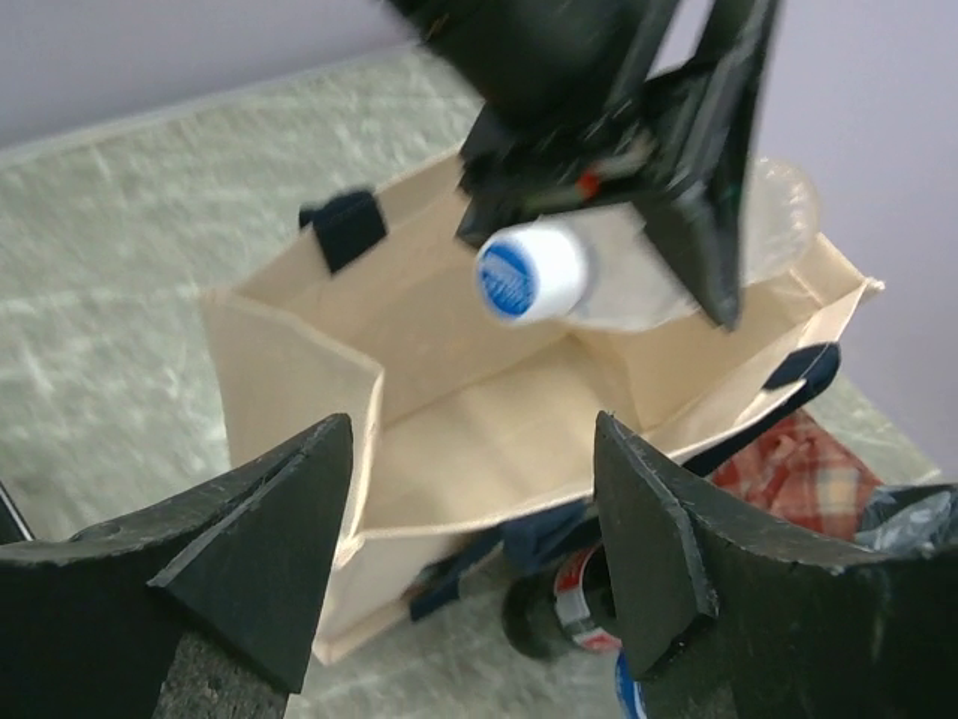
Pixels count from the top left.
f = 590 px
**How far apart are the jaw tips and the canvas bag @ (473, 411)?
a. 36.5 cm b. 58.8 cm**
a.

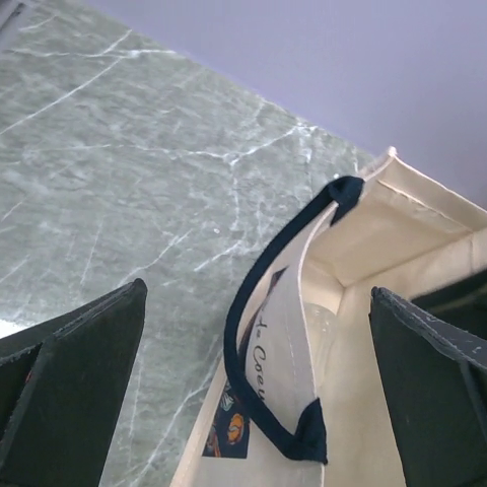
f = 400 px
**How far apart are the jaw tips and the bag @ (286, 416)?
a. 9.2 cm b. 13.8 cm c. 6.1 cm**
b.

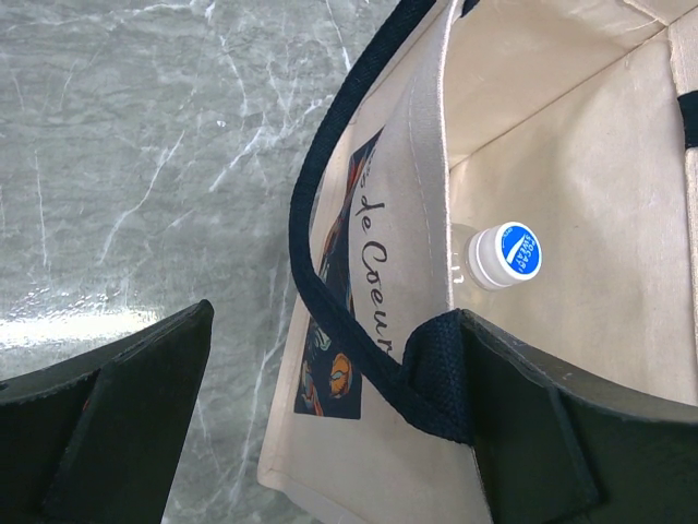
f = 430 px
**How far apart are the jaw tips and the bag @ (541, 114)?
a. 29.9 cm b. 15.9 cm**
a.

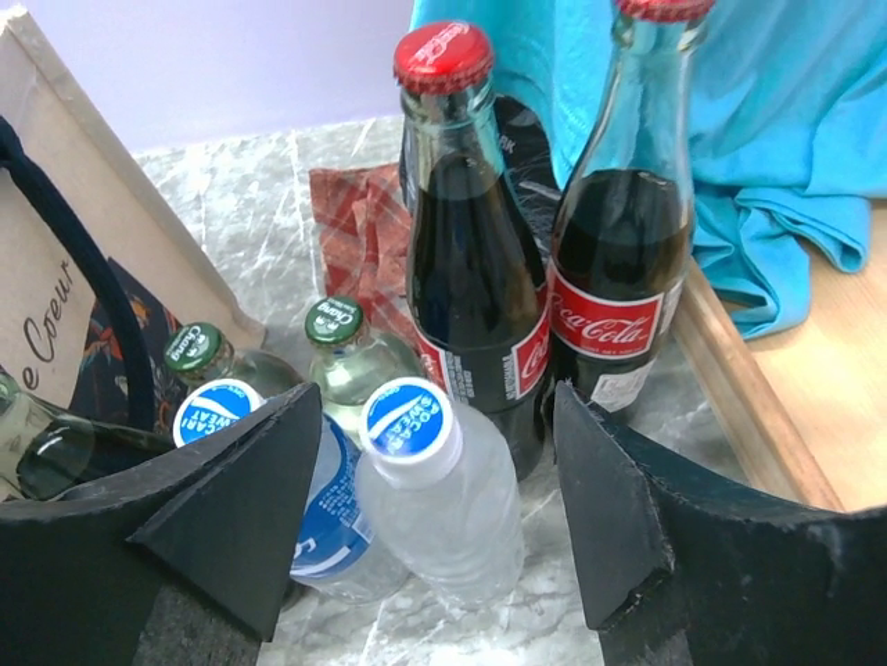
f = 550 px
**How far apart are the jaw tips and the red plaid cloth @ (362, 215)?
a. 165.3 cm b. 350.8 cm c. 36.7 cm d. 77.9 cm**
c.

